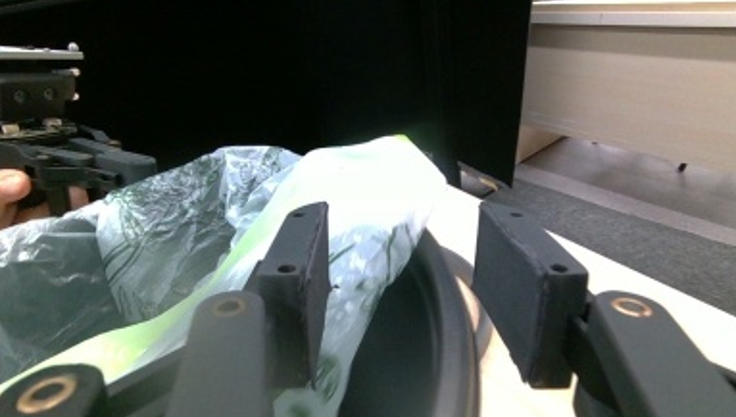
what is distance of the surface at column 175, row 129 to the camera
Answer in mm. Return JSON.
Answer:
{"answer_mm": 1231}
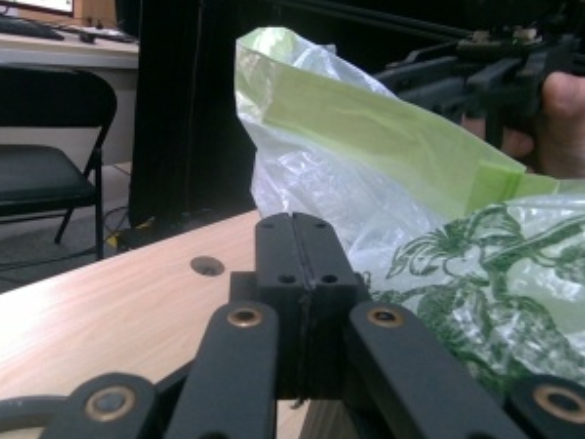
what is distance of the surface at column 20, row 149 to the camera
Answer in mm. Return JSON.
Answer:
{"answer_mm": 1293}
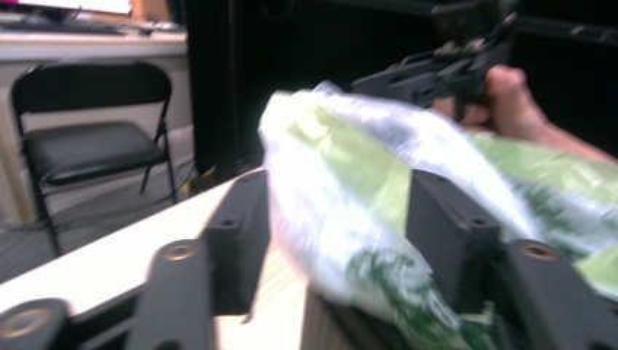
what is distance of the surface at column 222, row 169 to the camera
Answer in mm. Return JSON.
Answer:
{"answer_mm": 1803}
